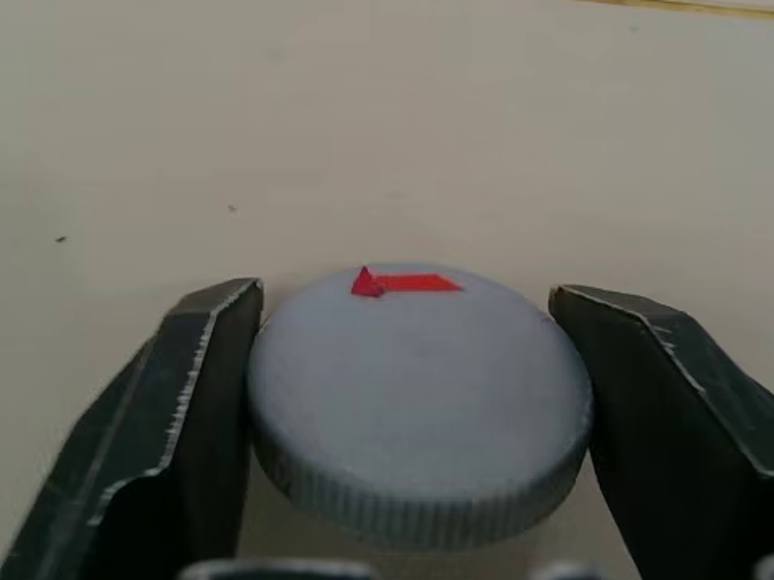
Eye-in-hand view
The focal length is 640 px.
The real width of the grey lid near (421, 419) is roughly 4.3 centimeters.
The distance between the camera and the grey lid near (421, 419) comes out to 7.7 centimeters.
